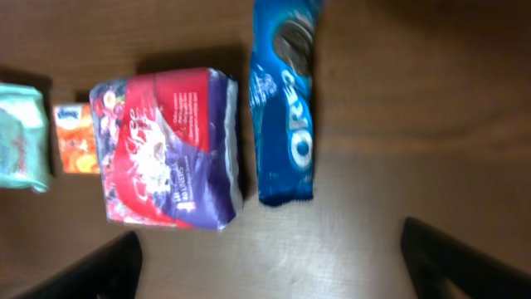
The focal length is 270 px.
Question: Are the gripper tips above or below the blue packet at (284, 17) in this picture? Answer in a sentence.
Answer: The gripper tips appear below the blue packet at (284, 17) in the picture.

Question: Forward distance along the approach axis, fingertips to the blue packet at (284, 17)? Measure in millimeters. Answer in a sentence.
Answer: Counting only the direction the gripper points, the blue packet at (284, 17) is ahead of the jaw tips by 152 mm.

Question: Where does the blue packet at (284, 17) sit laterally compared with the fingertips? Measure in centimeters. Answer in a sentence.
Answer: Laterally, the blue packet at (284, 17) lies away from the gripper tips by 1.5 cm to the right.

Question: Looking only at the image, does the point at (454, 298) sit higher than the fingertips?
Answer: No.

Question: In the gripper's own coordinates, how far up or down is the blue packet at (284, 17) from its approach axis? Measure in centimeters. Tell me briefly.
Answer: It's 7.7 cm up.

